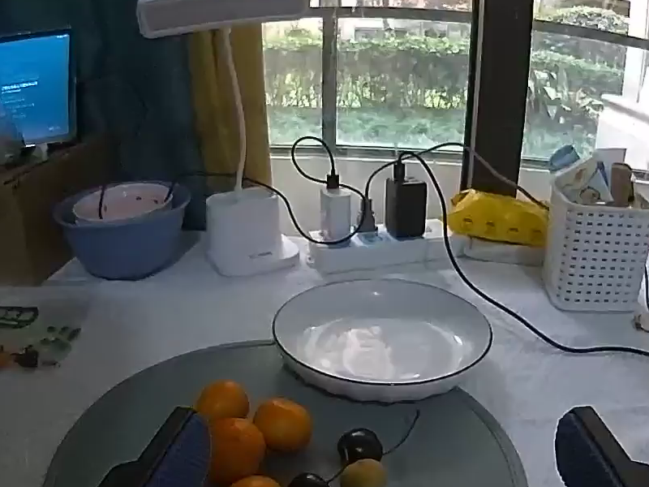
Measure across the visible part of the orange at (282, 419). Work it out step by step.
Actual size ≈ 3.7 cm
Opposite edges: (270, 398), (299, 450)
Apparent size = sqrt((299 - 270)^2 + (450 - 398)^2) = 60 px
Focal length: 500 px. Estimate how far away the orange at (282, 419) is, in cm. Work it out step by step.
Depth = focal length * actual size / apparent size = 500 * 3.7 / 60 = 30.8 cm
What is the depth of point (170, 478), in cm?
8.5
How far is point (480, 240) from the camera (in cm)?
59.7
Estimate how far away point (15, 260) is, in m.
0.456
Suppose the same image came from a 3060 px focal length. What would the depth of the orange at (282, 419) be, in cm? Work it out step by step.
Depth = focal length * actual size / apparent size = 3060 * 3.7 / 60 = 188.7 cm
